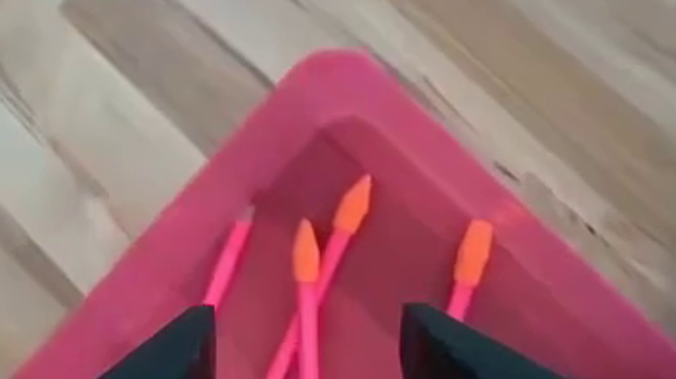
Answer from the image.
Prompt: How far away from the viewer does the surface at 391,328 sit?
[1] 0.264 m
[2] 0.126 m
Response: 1

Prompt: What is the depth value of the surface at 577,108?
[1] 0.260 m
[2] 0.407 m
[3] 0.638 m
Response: 1

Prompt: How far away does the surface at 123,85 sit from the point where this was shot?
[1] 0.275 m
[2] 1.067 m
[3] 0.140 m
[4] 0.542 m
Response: 1

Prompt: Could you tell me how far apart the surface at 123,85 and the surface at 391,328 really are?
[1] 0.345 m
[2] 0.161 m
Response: 2

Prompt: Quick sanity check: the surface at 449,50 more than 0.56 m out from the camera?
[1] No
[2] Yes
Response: 1

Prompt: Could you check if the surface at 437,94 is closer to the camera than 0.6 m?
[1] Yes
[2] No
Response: 1

